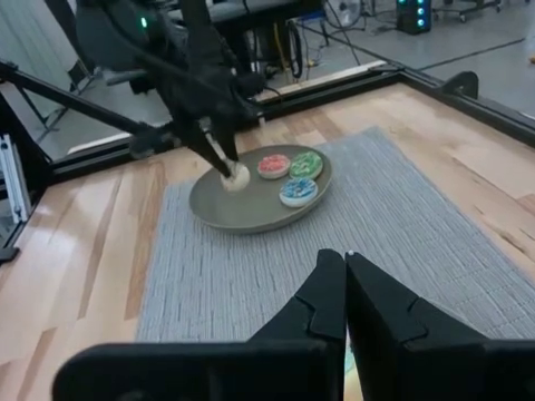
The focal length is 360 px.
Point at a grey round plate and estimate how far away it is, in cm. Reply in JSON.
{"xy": [246, 212], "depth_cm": 47.1}
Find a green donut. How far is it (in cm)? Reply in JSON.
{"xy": [305, 163], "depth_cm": 50.6}
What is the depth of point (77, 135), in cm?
317.6
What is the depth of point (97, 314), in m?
0.375
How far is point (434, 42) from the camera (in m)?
4.011
